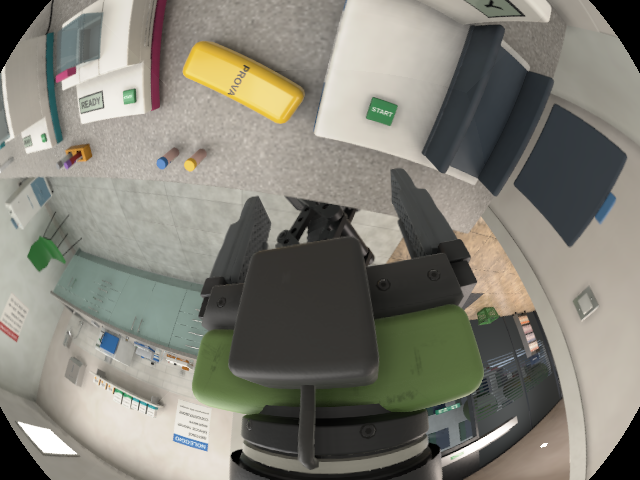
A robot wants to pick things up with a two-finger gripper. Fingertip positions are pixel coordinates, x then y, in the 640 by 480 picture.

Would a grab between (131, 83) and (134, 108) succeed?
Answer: Yes

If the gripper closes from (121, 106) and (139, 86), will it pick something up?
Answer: No

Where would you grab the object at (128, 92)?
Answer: [[120, 98], [141, 94]]

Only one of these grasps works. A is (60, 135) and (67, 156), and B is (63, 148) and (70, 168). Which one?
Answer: B

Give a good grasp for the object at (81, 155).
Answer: [[61, 153], [79, 163]]

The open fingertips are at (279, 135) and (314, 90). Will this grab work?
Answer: No

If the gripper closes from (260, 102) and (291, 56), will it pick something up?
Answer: No

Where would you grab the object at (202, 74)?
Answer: [[232, 101], [259, 54]]

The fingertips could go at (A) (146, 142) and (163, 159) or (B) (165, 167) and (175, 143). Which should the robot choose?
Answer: B

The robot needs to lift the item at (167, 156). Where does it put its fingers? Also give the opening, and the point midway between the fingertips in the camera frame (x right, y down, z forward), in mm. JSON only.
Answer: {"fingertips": [[164, 147], [176, 164]], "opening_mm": 41, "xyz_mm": [-268, -150, 304]}

